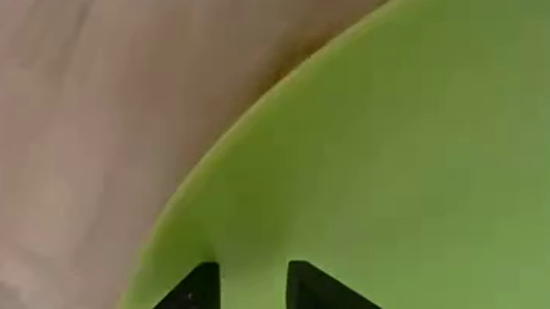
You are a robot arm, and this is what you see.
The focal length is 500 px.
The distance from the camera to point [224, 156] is 105 millimetres.
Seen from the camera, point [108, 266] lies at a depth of 125 millimetres.
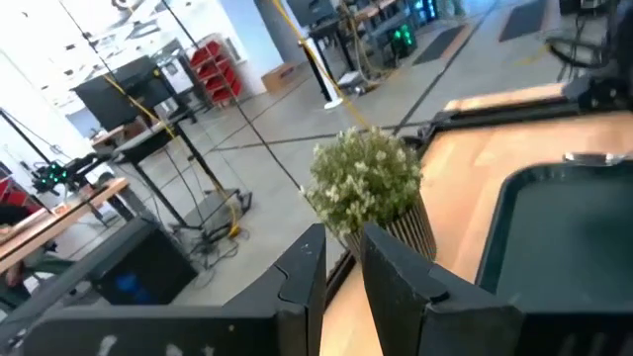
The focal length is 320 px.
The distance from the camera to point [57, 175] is 2356 millimetres.
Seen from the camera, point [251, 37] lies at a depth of 6613 millimetres.
